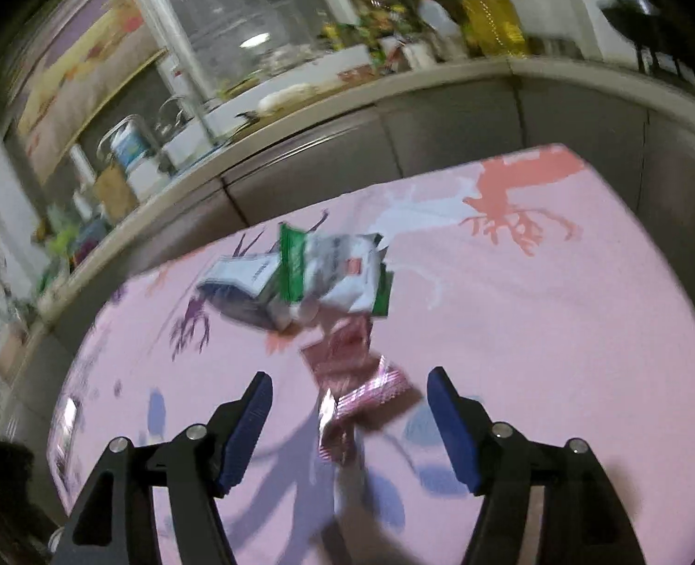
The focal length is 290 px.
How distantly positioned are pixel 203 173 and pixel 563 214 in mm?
660

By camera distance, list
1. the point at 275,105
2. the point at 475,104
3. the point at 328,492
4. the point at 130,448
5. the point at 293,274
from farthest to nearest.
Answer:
the point at 275,105 → the point at 475,104 → the point at 293,274 → the point at 328,492 → the point at 130,448

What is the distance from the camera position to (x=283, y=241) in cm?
21.2

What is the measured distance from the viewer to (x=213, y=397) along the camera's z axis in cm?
20.6

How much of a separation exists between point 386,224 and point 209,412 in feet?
0.790

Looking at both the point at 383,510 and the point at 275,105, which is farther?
the point at 275,105

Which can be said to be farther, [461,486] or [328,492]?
[328,492]

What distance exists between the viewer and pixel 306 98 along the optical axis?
30.64 inches

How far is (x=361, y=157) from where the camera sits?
1.986ft

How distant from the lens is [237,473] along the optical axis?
0.069 m

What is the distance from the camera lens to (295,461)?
144 mm

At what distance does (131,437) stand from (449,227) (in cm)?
39.3

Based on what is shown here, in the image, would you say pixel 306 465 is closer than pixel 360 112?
Yes

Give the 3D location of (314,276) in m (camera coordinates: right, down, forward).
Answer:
(-0.024, -0.004, 0.208)

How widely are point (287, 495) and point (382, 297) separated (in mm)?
153

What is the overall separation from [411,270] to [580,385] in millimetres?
150

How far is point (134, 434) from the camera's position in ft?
0.693

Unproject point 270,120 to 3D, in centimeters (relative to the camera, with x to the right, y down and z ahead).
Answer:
(-17.6, -37.8, 56.7)

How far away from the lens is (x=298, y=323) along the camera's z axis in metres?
0.227

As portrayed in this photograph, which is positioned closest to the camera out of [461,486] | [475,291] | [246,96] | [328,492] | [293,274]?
[461,486]

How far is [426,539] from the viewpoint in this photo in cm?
8.9

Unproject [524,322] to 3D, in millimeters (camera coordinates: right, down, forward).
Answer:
(109, 23, 149)

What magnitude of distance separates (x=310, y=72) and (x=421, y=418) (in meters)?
1.134
